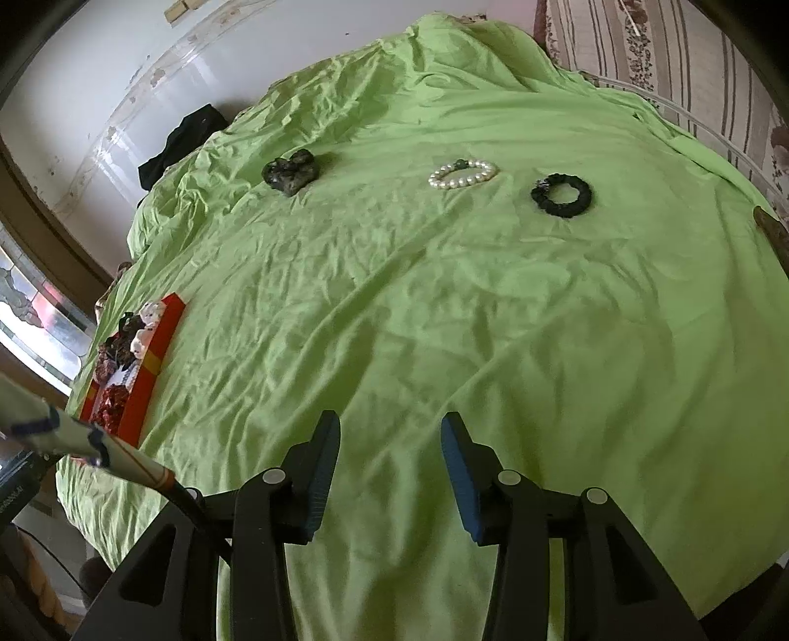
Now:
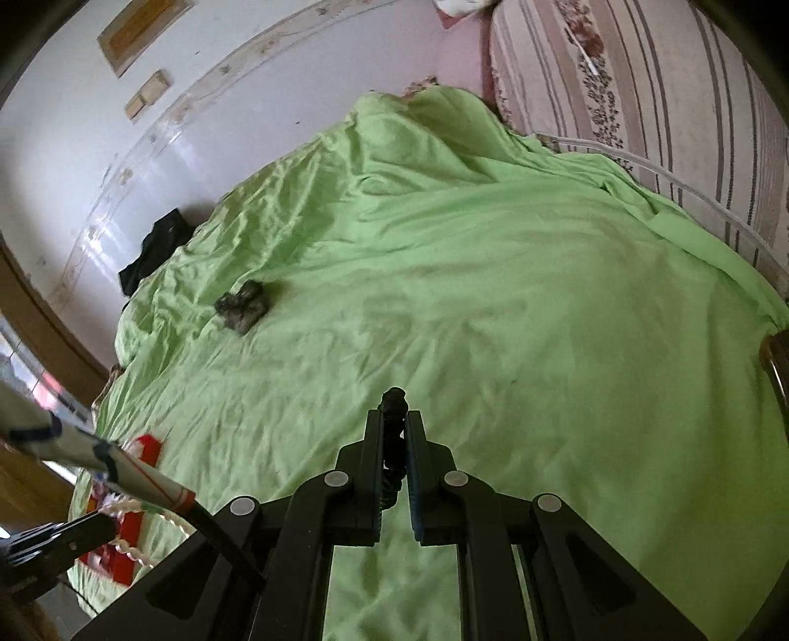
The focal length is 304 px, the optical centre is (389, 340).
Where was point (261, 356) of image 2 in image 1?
[318, 203]
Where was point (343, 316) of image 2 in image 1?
[411, 167]
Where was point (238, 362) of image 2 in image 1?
[290, 213]
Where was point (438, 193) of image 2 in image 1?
[498, 92]
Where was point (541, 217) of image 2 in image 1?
[586, 120]
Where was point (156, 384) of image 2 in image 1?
[176, 261]
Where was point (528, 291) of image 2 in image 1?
[581, 157]
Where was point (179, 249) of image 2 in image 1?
[216, 134]
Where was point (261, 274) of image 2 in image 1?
[311, 148]
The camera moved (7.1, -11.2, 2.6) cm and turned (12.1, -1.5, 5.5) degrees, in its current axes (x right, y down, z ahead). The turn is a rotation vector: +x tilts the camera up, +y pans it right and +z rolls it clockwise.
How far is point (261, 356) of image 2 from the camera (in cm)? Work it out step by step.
In image 1: (318, 203)
Lens distortion: too large to triangulate
Estimated depth ≈ 37.5 cm
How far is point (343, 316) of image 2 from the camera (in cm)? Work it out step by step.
In image 1: (411, 167)
Lens distortion: too large to triangulate
Estimated depth ≈ 33.9 cm
